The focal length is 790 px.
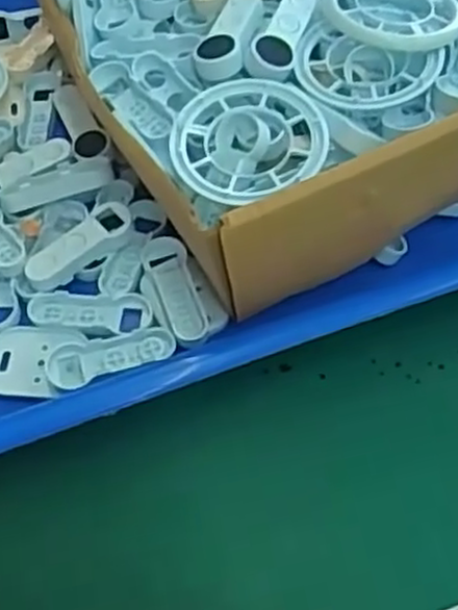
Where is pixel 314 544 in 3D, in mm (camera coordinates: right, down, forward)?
(34, 94, 324)

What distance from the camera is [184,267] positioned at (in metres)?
0.336

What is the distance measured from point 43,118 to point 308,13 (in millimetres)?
145

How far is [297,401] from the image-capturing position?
0.324 m

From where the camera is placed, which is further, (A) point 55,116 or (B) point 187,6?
(A) point 55,116

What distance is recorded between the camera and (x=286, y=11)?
0.310 m

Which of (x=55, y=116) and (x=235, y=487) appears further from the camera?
(x=55, y=116)

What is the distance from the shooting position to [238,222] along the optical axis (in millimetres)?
262

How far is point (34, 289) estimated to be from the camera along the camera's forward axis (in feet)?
1.082

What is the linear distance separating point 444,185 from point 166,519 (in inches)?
6.70

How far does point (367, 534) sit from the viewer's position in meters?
0.323

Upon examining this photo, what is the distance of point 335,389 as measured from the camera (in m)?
0.323

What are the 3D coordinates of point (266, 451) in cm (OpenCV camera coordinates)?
(1.5, 5.8, 32.5)

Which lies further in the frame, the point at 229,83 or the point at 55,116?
the point at 55,116

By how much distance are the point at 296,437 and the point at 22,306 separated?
12.5 centimetres

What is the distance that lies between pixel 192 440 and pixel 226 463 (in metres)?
0.017

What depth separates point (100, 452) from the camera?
317mm

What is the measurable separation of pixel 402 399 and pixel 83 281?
141 mm

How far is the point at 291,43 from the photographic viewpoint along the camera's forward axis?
306mm

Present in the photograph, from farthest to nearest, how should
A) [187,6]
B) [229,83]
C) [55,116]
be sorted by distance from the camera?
[55,116], [187,6], [229,83]

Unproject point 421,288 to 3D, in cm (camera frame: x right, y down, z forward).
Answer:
(7.5, -0.7, 30.9)

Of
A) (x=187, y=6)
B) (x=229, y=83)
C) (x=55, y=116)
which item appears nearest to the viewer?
(x=229, y=83)
